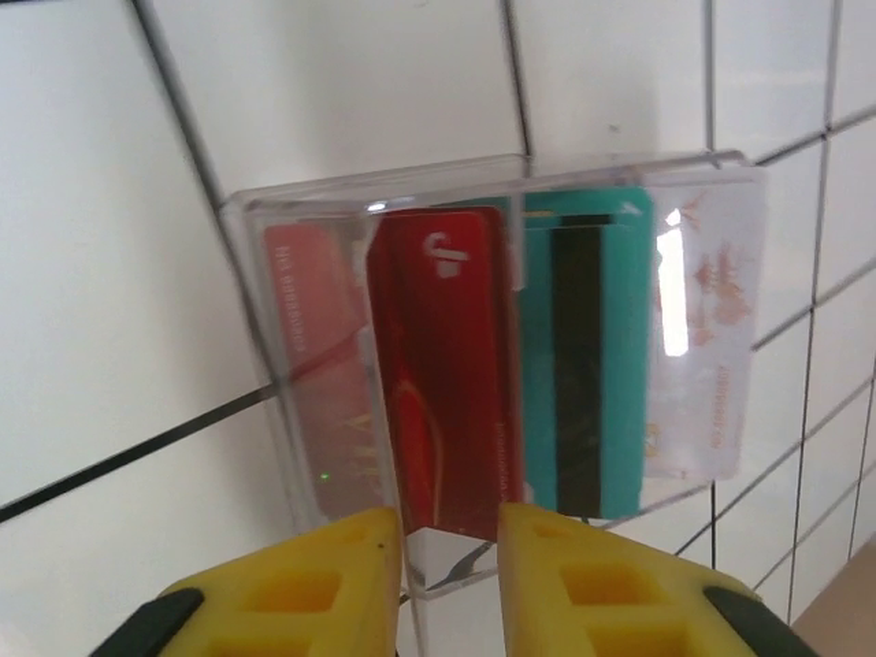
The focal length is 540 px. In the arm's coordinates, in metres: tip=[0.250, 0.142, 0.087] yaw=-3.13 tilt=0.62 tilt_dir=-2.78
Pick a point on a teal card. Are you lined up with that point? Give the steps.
Teal card: pixel (582, 357)
Going straight down, the gripper lands at: (320, 419)
Gap right in the image ≈ 0.057 m
Gap up in the image ≈ 0.015 m
Image right, in the arm's axes = (cos(yaw), sin(yaw)) = (cos(-3.13), sin(-3.13)) = (-1.000, -0.012)
Image up, in the arm's axes = (-sin(yaw), cos(yaw)) = (0.012, -1.000)
Move = gap right * image right + gap up * image up = 0.057 * (-1.000, -0.012) + 0.015 * (0.012, -1.000) = (-0.057, -0.016) m
Target = tip + move = (0.250, 0.142) + (-0.057, -0.016) = (0.193, 0.126) m
Length of the move = sqrt((-0.057)^2 + (-0.016)^2) = 0.059 m
Lined up (within 0.02 m)? 0.059 >= 0.02, so no
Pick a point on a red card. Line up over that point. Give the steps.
Red card: pixel (445, 382)
Going straight down, the gripper lands at: (320, 419)
Gap right in the image ≈ 0.022 m
Gap up in the image ≈ 0.013 m
Image right, in the arm's axes = (cos(yaw), sin(yaw)) = (cos(-3.13), sin(-3.13)) = (-1.000, -0.012)
Image up, in the arm's axes = (-sin(yaw), cos(yaw)) = (0.012, -1.000)
Move = gap right * image right + gap up * image up = 0.022 * (-1.000, -0.012) + 0.013 * (0.012, -1.000) = (-0.022, -0.013) m
Target = tip + move = (0.250, 0.142) + (-0.022, -0.013) = (0.228, 0.129) m
Length of the move = sqrt((-0.022)^2 + (-0.013)^2) = 0.026 m
Lined up to begin with (within 0.02 m)? 0.026 >= 0.02, so no
